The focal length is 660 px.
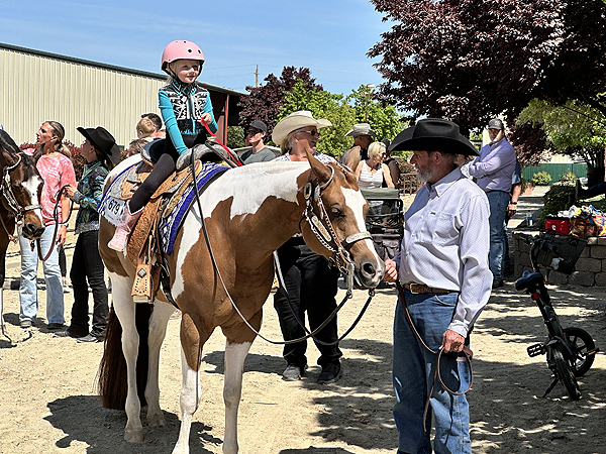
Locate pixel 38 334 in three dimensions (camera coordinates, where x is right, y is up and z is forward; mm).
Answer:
(-3196, -1301, 7941)

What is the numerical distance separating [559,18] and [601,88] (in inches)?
62.0

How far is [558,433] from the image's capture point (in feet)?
15.7

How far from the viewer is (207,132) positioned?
502cm

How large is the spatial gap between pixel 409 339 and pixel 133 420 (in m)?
2.35

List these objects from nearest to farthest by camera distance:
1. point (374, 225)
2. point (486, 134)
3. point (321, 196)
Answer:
1. point (321, 196)
2. point (374, 225)
3. point (486, 134)

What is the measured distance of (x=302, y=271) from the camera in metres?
6.16

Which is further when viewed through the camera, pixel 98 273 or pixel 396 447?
pixel 98 273

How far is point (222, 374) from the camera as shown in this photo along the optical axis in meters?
6.42

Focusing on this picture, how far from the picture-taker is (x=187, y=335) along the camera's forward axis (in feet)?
13.4

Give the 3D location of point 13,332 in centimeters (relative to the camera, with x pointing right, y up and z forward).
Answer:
(-353, -129, 800)

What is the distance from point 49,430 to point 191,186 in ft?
7.40

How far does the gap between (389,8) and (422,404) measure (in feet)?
33.5

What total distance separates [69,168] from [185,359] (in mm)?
4866

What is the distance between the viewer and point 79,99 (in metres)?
31.1

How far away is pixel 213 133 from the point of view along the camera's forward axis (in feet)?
16.2

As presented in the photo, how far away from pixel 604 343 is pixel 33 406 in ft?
18.7

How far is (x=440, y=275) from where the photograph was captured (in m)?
3.44

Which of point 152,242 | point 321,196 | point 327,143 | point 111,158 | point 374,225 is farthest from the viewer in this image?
point 327,143

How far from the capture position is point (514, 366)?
6488mm

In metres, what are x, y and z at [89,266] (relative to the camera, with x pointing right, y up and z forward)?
(-2.45, -0.46, 7.52)

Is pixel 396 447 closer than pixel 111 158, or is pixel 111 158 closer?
pixel 396 447

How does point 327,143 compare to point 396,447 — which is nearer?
point 396,447
